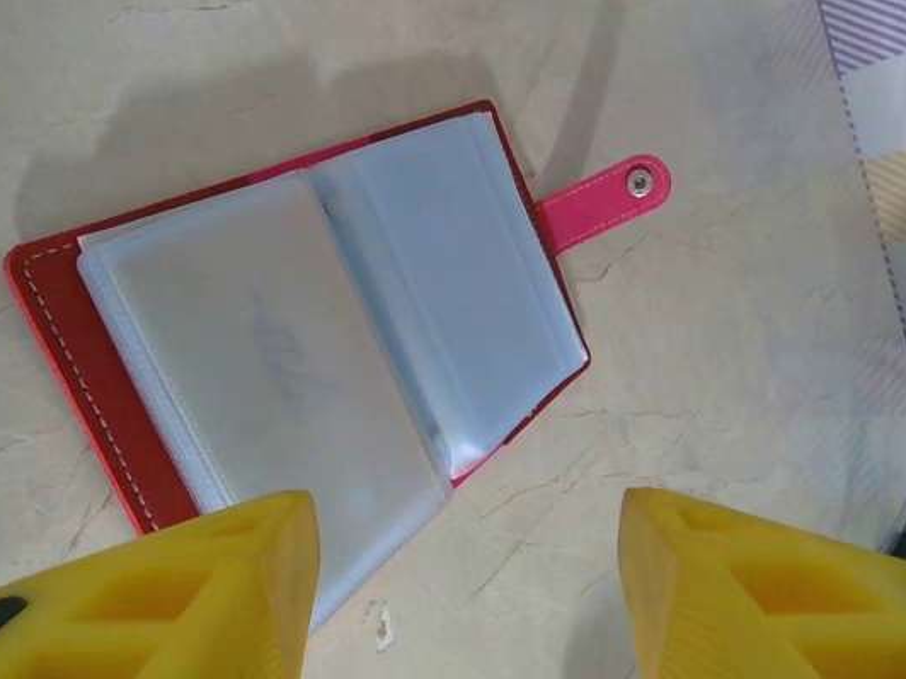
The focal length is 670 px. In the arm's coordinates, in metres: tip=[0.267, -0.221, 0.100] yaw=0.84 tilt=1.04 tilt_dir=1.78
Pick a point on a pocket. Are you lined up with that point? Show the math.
Pocket: pixel (457, 290)
Where the gripper would land, going straight down: (205, 515)
Offset right in the picture ~ 0.063 m
Offset up in the picture ~ 0.062 m
Picture right, in the arm's axes = (cos(yaw), sin(yaw)) = (cos(0.84), sin(0.84)) = (0.667, 0.745)
Picture up, in the arm's axes = (-sin(yaw), cos(yaw)) = (-0.745, 0.667)
Move = offset right * picture right + offset up * picture up = 0.063 * (0.667, 0.745) + 0.062 * (-0.745, 0.667) = (-0.004, 0.088) m
Goal = tip + move = (0.267, -0.221) + (-0.004, 0.088) = (0.263, -0.133) m
Length of the move = sqrt((-0.004)**2 + 0.088**2) = 0.088 m
Lined up (within 0.02 m)? 0.088 >= 0.02, so no
